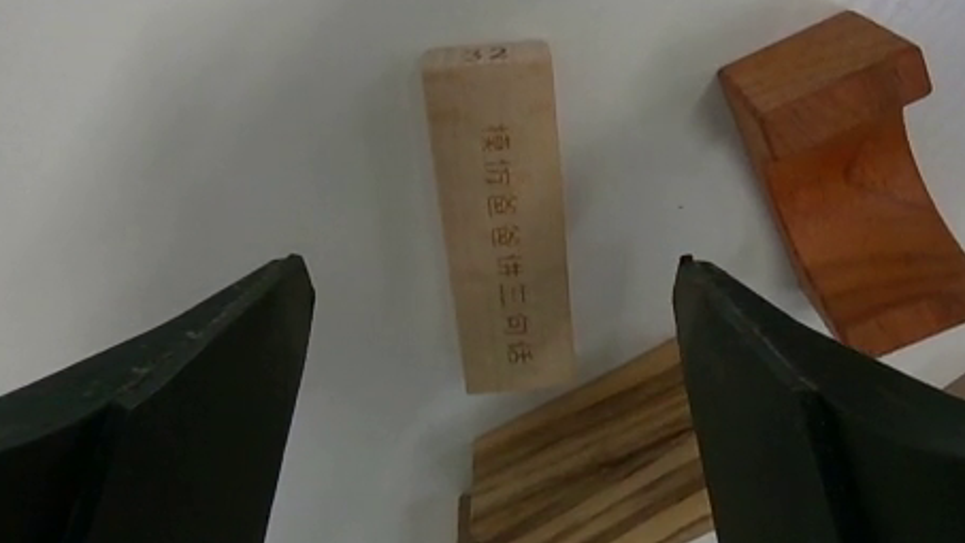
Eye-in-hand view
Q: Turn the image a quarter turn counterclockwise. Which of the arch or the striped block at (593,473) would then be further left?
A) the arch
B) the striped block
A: A)
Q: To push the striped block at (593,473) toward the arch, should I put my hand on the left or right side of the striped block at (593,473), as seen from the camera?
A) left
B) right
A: A)
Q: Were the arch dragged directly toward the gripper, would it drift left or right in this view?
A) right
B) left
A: B)
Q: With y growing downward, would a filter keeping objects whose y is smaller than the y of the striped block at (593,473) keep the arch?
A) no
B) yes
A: B)
